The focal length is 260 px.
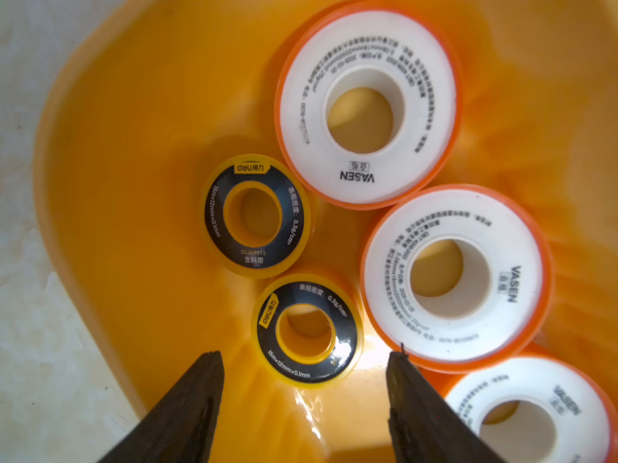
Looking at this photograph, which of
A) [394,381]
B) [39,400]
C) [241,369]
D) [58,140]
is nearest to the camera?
[58,140]

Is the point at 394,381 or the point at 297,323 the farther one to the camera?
the point at 297,323

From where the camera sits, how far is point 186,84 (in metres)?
0.092

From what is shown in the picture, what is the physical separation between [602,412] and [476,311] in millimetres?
60

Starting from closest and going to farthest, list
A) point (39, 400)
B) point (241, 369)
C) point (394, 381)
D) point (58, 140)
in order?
point (58, 140) < point (394, 381) < point (241, 369) < point (39, 400)

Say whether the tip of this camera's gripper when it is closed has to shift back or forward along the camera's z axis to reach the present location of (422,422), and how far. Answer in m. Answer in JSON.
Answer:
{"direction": "back", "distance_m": 0.024}

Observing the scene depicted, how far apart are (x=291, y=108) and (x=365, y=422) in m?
0.152

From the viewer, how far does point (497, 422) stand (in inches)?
5.21

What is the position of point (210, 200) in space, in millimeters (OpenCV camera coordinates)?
(-46, -13, 117)

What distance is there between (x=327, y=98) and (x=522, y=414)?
0.160m

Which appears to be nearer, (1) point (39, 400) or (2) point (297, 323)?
(2) point (297, 323)

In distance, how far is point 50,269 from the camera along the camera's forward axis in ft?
0.503

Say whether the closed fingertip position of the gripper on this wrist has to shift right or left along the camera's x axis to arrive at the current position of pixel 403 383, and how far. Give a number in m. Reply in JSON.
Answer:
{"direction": "right", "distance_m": 0.034}

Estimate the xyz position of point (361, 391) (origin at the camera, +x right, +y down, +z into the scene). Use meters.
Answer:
(0.027, 0.079, 0.141)

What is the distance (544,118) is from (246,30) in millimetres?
109

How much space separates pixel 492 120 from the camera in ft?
0.354

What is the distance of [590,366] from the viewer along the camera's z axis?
0.114 metres

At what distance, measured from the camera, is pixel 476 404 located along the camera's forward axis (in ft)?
0.368

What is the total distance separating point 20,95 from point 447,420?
24.0 centimetres

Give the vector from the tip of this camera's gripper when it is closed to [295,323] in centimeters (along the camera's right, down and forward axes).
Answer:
(-0.3, -0.2, 4.0)

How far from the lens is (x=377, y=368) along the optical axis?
0.139 m

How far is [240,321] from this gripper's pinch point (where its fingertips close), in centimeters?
4.7

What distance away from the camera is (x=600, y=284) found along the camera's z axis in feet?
0.338

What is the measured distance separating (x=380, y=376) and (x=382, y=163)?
0.104 metres

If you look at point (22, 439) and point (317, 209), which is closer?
point (317, 209)

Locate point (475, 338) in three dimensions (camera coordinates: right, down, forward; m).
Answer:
(0.066, 0.040, 0.108)

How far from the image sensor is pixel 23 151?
0.143 m
